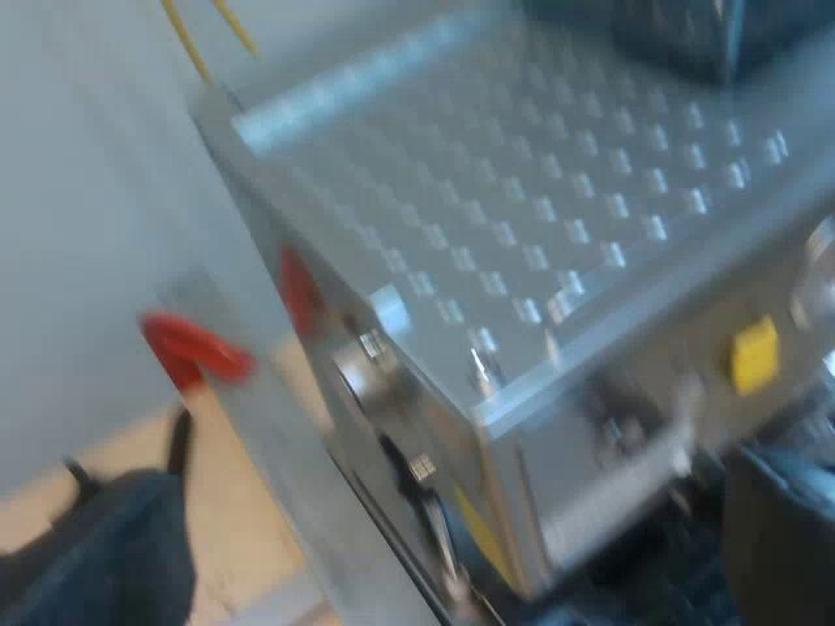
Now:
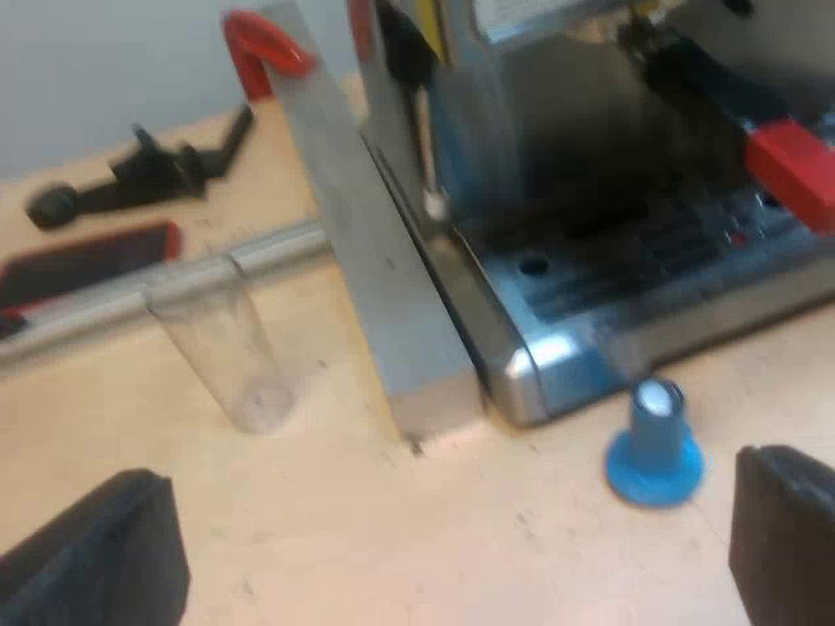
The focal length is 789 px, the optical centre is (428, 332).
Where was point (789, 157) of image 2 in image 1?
out of view
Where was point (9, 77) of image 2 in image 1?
out of view
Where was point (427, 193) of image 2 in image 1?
[447, 576]
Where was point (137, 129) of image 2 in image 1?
[71, 465]
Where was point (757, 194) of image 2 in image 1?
hidden
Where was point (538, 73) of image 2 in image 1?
hidden
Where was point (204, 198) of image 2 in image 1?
hidden
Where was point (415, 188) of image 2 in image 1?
[422, 551]
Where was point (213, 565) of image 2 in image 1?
out of view
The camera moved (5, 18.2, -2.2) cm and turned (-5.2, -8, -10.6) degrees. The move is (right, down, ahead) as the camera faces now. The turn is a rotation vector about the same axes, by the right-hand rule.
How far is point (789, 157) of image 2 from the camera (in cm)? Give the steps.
Match in image 1: out of view, so can't triangulate
Estimated depth ≈ 28.5 cm
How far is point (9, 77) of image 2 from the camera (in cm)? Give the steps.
Match in image 1: out of view, so can't triangulate
Estimated depth ≈ 83.8 cm
